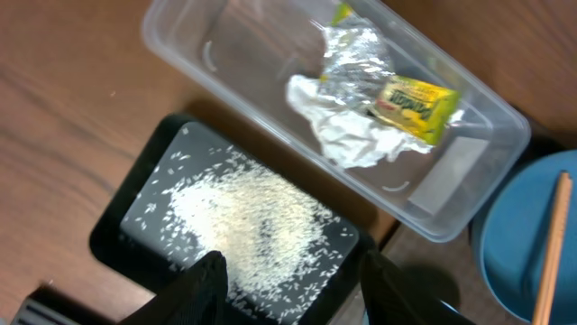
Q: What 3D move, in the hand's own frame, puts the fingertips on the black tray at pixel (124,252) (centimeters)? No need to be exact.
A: Move 19 cm to the left, 17 cm down and 19 cm forward.
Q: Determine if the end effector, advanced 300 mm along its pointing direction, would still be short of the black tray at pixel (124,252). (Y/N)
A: N
